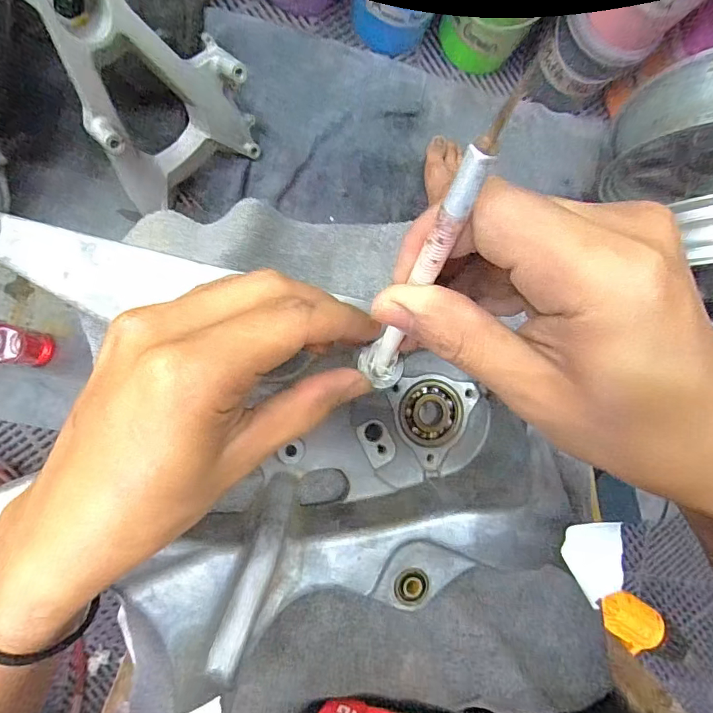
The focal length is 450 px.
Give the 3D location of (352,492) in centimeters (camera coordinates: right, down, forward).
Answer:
(-0.3, 9.3, 30.5)

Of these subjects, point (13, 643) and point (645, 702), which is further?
point (645, 702)

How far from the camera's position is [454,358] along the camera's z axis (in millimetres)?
146

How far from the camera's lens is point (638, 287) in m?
0.11

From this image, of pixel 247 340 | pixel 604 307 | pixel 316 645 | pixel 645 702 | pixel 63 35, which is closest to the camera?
pixel 604 307

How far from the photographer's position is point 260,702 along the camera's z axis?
11.33 inches

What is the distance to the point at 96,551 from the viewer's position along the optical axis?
14.7cm

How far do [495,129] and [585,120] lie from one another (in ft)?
0.57

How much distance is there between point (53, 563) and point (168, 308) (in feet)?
0.30

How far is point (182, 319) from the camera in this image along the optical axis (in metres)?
0.15

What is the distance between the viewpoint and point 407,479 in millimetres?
313

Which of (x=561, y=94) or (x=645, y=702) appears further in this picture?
(x=561, y=94)

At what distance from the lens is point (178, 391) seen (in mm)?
132

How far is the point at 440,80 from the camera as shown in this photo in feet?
2.63

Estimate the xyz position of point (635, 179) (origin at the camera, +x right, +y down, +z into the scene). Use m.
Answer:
(0.461, -0.292, 0.737)

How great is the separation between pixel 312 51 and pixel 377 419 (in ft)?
2.38

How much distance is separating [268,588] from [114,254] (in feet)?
0.66

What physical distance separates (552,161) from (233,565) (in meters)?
0.85

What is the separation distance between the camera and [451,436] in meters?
0.32

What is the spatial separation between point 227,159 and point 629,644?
1.05 meters

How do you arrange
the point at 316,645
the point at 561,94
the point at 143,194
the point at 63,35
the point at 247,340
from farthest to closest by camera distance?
1. the point at 561,94
2. the point at 143,194
3. the point at 63,35
4. the point at 316,645
5. the point at 247,340

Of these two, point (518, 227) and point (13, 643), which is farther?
point (13, 643)

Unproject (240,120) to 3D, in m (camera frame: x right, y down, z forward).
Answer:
(-0.179, -0.363, 0.686)
